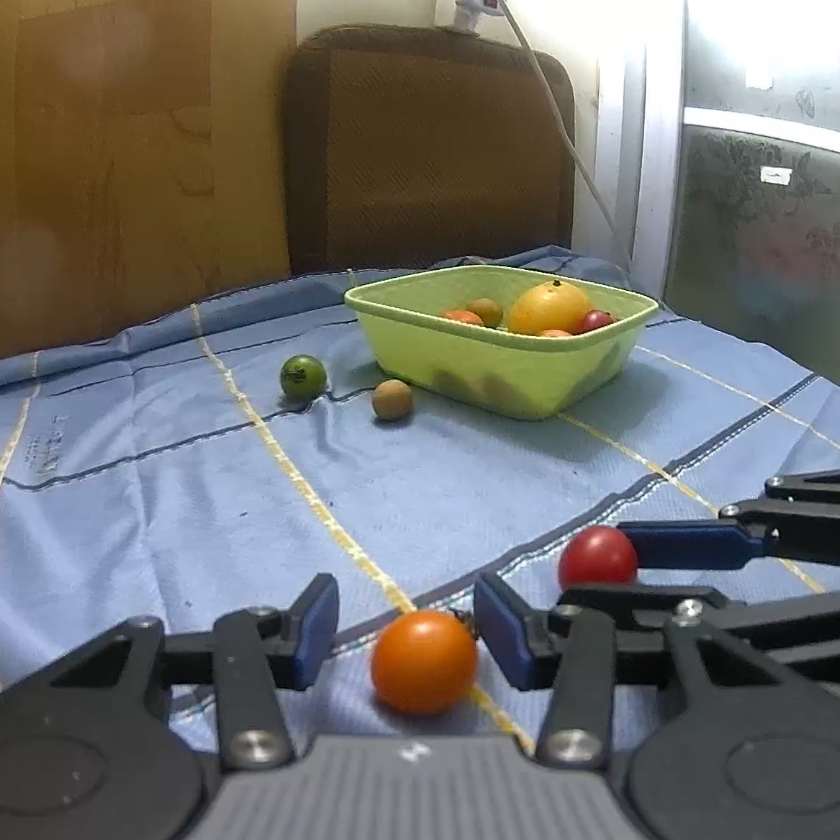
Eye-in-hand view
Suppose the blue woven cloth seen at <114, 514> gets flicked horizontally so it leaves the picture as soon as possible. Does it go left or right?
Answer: Left
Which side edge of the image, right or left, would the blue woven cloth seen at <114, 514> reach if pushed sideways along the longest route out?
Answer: Right
